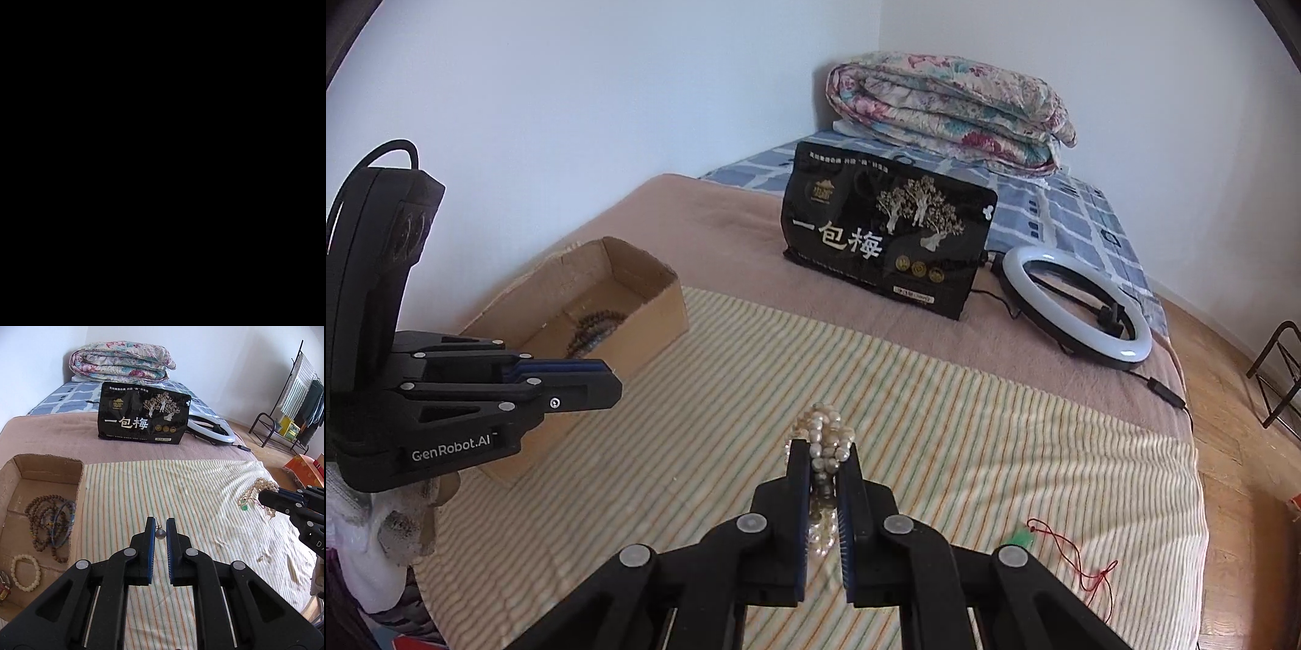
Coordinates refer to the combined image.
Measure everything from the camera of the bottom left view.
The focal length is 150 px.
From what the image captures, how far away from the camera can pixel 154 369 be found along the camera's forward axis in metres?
0.84

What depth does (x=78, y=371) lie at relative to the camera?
2.240 feet

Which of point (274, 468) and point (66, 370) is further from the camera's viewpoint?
point (274, 468)

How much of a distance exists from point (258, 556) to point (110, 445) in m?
0.44

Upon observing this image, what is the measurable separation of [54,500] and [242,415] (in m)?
2.31

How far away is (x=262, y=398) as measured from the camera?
61.19 inches

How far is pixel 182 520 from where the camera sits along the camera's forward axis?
0.28m

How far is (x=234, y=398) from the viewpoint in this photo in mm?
1574

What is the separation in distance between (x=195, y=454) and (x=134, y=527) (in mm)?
284

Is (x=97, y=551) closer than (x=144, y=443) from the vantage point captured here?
Yes

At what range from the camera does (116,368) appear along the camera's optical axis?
0.77m

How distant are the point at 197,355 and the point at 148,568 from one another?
5.827ft

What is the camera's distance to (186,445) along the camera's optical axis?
0.45 metres

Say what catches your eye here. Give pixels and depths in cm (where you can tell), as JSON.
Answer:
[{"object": "black snack bag", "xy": [143, 418], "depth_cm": 36.4}, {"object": "cardboard box", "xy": [41, 465], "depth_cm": 21.5}, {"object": "clothes rack", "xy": [302, 405]}, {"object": "white bead bracelet", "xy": [26, 572]}, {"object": "orange box", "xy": [305, 468]}, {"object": "small grey bead pendant", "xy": [160, 534]}]

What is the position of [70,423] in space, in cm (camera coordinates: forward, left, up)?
(39.1, 28.9, 20.3)

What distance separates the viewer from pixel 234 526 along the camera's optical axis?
29.4 cm

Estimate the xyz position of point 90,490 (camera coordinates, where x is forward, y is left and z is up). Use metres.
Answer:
(0.265, 0.134, -0.006)

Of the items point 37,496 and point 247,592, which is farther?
point 37,496
